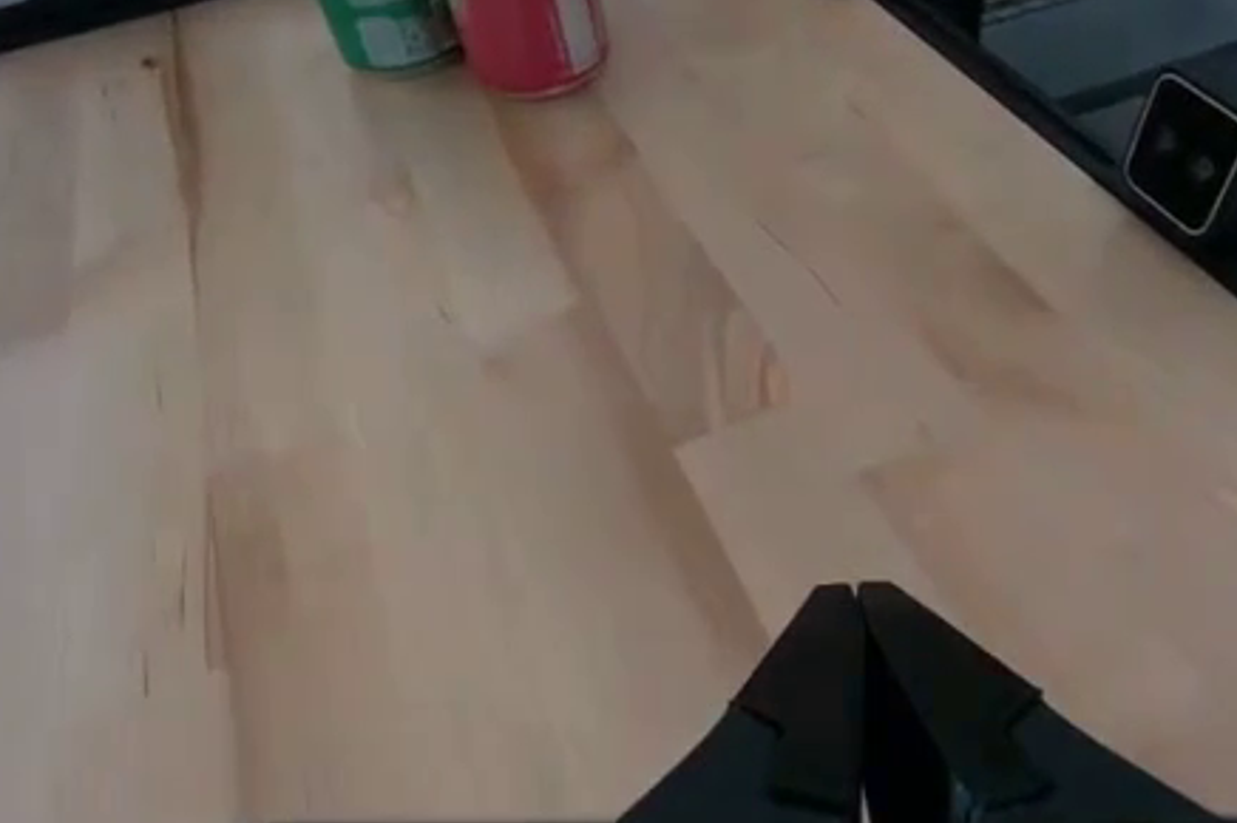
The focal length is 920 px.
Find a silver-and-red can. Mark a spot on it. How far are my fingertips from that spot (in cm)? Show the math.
Where the fingertips would meet: pixel (843, 629), depth ≈ 11.0 cm
Silver-and-red can: pixel (546, 63), depth ≈ 40.7 cm
Ahead = object depth - fingertip depth = 40.7 - 11.0 = 29.7 cm
Right of the fingertips ≈ -10.5 cm
Down from the fingertips ≈ -19.9 cm
Straight-line distance = sqrt(ahead^2 + right^2 + down^2) = sqrt(29.7^2 + (-10.5)^2 + (-19.9)^2) = 37.3 cm
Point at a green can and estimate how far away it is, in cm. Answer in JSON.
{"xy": [390, 29], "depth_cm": 42.1}
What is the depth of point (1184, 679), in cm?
23.0
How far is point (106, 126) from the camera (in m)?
0.44
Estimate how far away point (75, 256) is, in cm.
37.6
